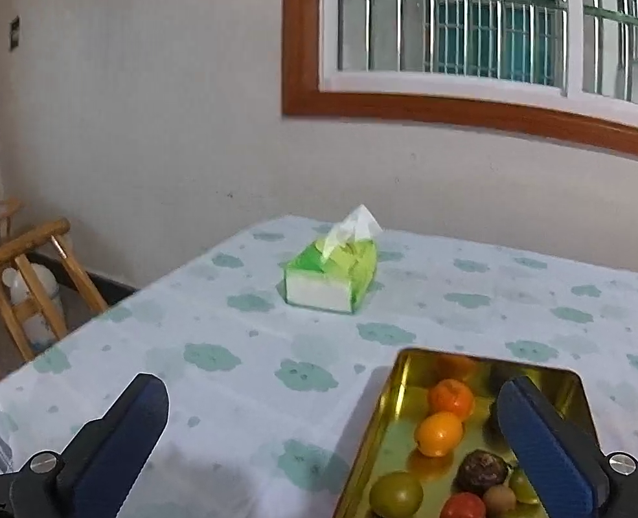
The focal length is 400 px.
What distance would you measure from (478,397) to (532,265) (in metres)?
0.396

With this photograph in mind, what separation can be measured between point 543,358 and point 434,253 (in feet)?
1.053

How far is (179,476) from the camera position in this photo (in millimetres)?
266

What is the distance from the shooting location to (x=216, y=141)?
1.174 metres

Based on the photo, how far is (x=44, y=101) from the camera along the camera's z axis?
154.4 cm

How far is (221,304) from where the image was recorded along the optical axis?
0.522 metres

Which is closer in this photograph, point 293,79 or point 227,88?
point 293,79

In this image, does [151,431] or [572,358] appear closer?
[151,431]

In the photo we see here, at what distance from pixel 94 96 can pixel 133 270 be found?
769mm

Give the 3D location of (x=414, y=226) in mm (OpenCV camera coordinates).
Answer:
(243, -82, 997)

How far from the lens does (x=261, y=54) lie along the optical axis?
101.1 cm

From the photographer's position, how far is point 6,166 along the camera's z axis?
1.957 meters

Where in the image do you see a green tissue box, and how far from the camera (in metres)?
(330,274), 0.496 metres

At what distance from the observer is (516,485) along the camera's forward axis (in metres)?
0.227

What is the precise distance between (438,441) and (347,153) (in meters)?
0.848

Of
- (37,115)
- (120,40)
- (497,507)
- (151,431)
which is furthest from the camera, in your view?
(37,115)

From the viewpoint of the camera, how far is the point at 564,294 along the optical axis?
0.538 m

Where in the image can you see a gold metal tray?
(363,478)

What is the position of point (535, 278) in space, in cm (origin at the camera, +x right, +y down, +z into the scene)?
(36.3, 3.2, 59.7)
